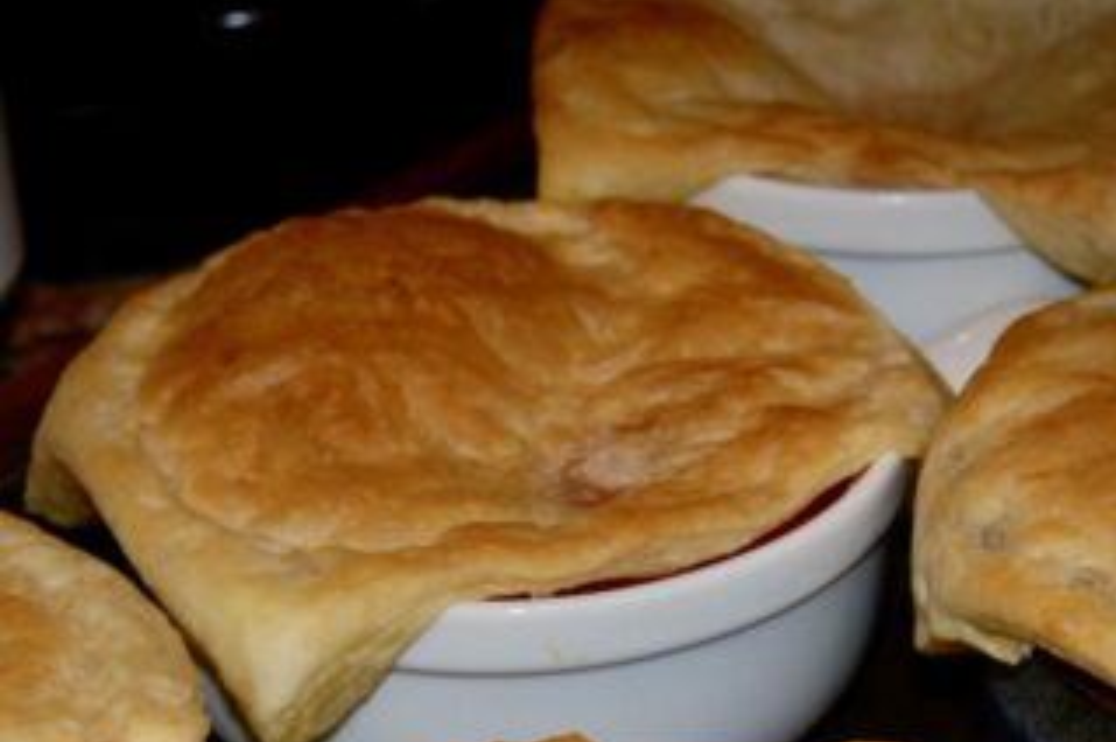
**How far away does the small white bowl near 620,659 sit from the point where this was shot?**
~64.8 centimetres

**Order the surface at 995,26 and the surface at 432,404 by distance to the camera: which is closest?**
the surface at 432,404

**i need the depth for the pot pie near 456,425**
~66.7 centimetres

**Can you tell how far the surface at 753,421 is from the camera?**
~66.7 centimetres

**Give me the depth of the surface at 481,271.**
~69.6 centimetres

